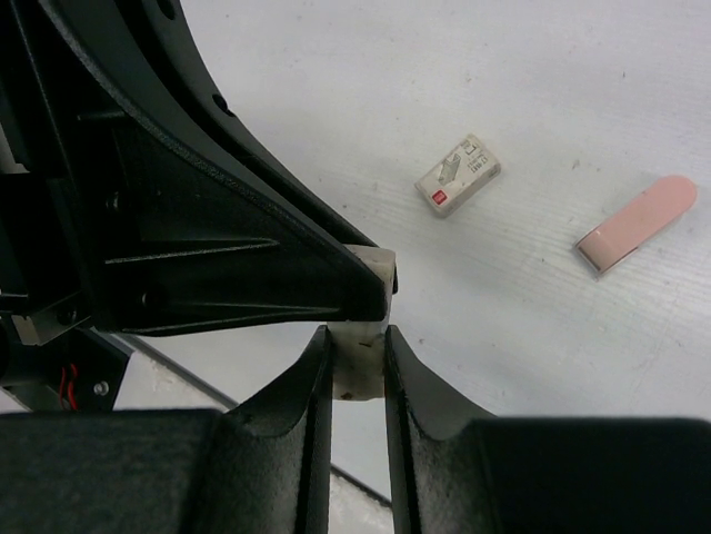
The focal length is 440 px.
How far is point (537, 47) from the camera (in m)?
0.309
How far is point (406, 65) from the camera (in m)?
0.346
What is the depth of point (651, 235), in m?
0.240
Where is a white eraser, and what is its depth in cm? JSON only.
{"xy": [470, 166], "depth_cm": 30.2}
